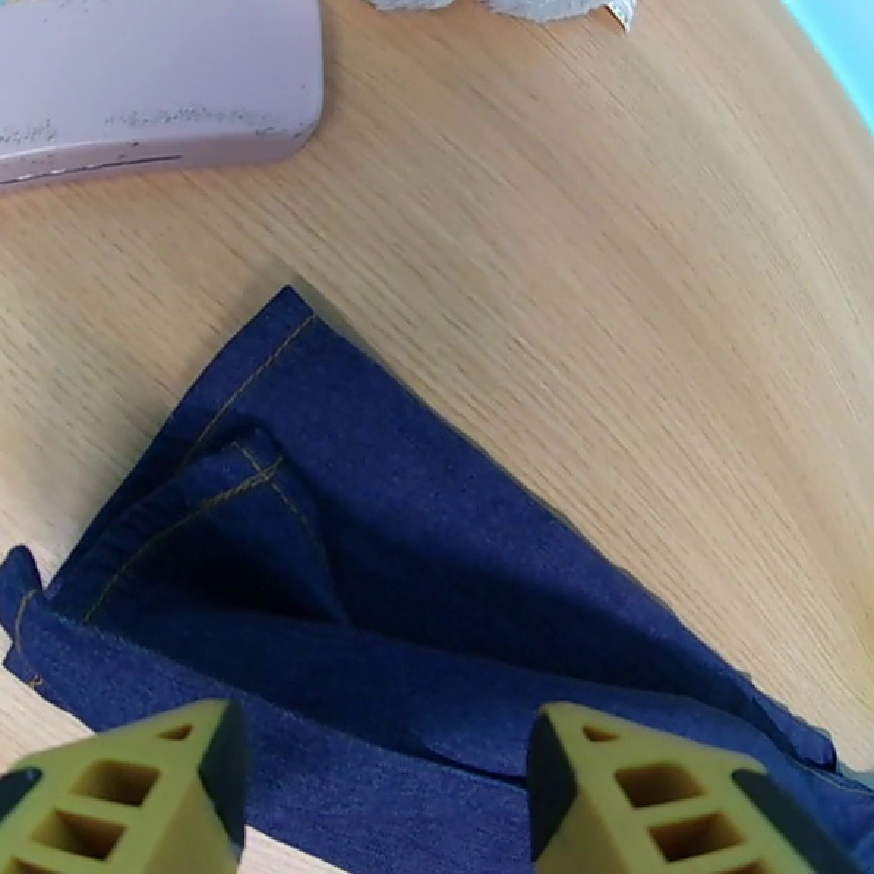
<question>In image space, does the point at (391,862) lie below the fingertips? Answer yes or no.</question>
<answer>Yes.</answer>
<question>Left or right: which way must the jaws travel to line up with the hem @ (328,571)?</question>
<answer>Left.</answer>
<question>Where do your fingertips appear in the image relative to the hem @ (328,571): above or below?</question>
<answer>Below.</answer>
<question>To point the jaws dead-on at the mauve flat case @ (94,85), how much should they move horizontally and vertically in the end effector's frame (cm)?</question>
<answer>9.2 centimetres to the left, 11.1 centimetres up.</answer>
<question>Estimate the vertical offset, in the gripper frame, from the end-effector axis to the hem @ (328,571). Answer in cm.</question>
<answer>4.8 centimetres down.</answer>
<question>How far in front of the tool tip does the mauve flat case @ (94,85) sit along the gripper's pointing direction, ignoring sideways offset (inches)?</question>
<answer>4.7 inches.</answer>
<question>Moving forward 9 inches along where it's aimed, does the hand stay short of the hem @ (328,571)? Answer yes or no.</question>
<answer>No.</answer>
